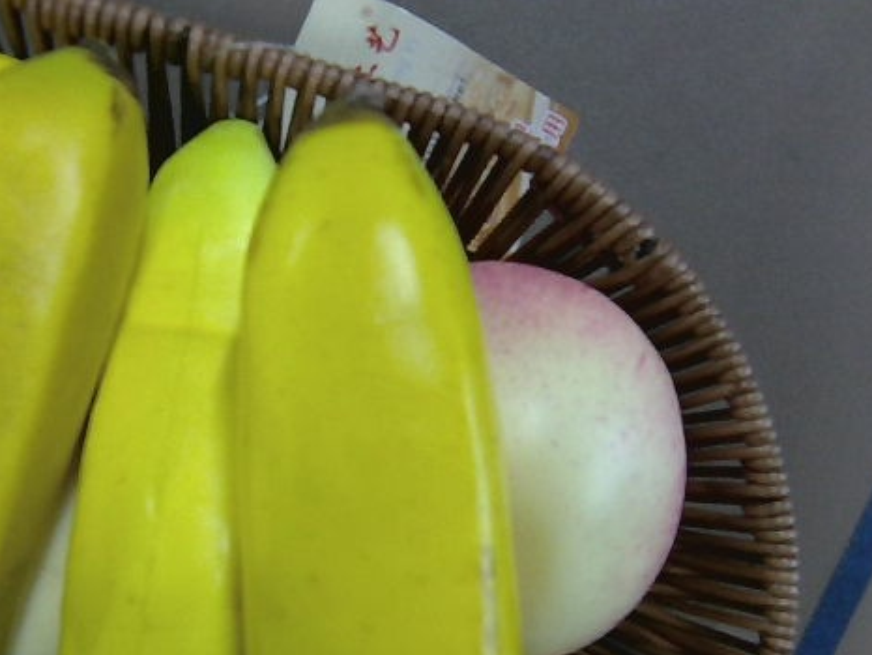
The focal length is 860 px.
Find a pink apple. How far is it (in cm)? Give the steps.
Pixel: (582, 382)
Endpoints: (567, 278), (615, 623)
Size in the image = sqrt((615 - 567)^2 + (623 - 278)^2) = 348 px
Real size: about 6.6 cm
Depth = focal length * real size / size in the image = 860 * 6.6 / 348 = 16.3 cm
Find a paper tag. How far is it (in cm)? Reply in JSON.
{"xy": [375, 36], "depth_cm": 20.9}
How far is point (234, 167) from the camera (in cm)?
16.2
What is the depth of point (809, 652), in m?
0.24
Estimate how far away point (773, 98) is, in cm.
22.0
